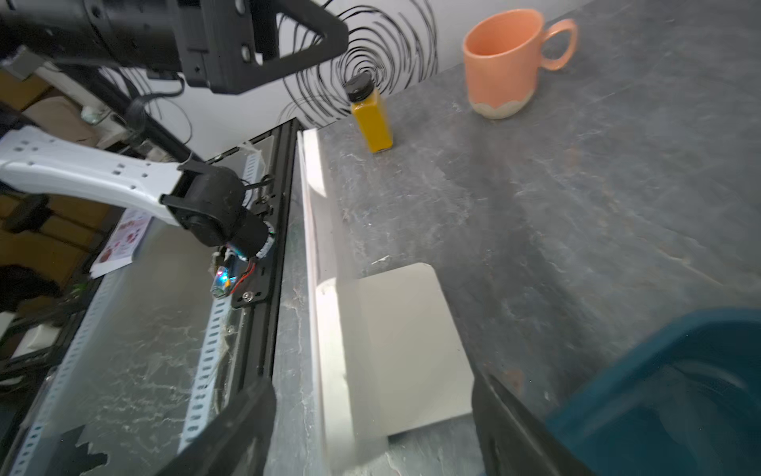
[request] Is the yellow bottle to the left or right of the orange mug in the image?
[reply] left
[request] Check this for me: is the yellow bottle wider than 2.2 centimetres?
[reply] Yes
